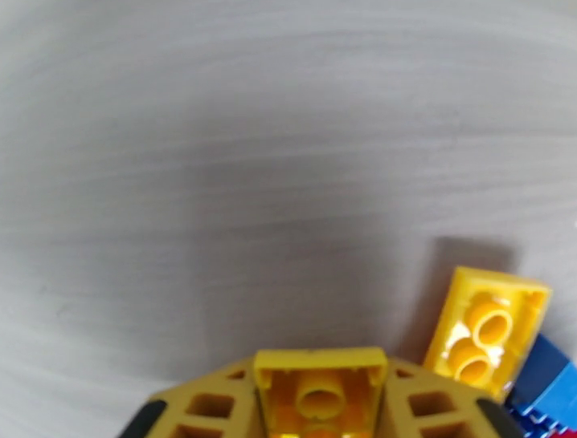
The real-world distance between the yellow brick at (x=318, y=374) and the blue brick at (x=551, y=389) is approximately 78 millimeters.
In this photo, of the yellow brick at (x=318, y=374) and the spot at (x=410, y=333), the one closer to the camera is the yellow brick at (x=318, y=374).
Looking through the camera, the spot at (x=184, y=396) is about 65 millimeters away.
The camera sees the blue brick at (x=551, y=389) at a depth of 68 millimeters.
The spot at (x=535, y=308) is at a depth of 76 millimeters.
